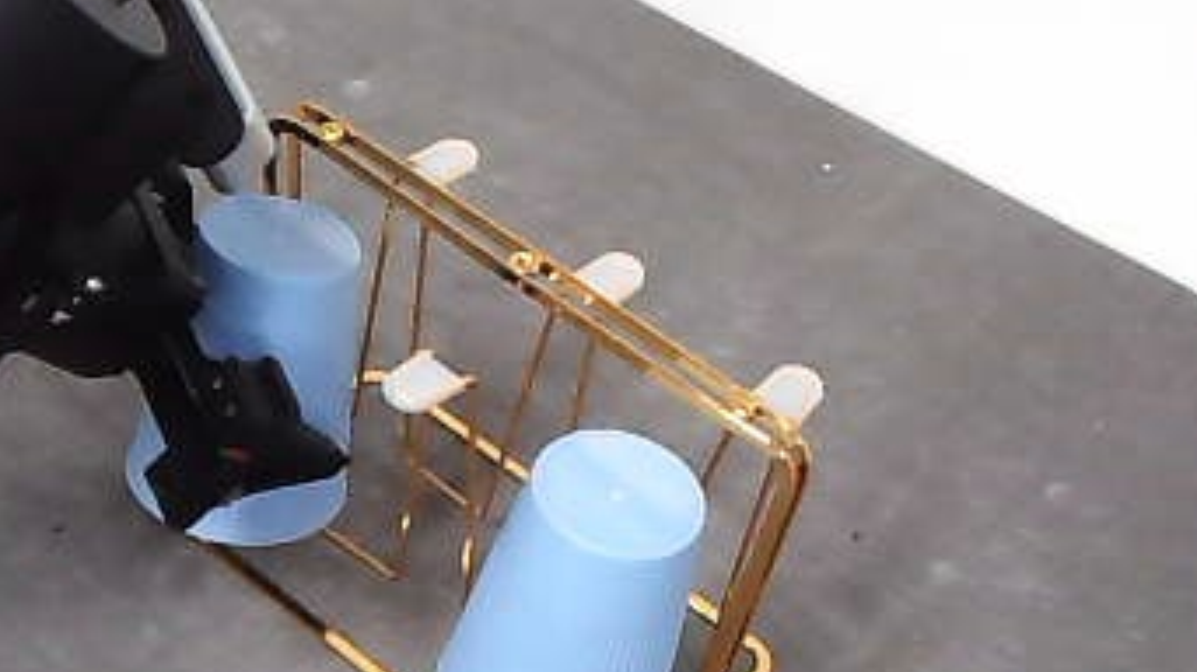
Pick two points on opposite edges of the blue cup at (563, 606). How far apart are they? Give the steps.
True span ≈ 6.7 cm
Edge pixels: (477, 587), (682, 632)
Span in the image = √((682 − 477)² + (632 − 587)²) = 210 px
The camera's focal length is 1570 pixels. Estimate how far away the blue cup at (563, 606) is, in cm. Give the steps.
Depth = focal length × true span ÷ span in the image = 1570 × 6.7 ÷ 210 = 50.1 cm
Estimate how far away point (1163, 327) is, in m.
0.81
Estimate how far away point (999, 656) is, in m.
0.66
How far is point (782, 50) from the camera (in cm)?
90.3
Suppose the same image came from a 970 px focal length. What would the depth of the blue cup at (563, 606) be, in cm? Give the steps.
Depth = focal length × true span ÷ span in the image = 970 × 6.7 ÷ 210 = 30.9 cm
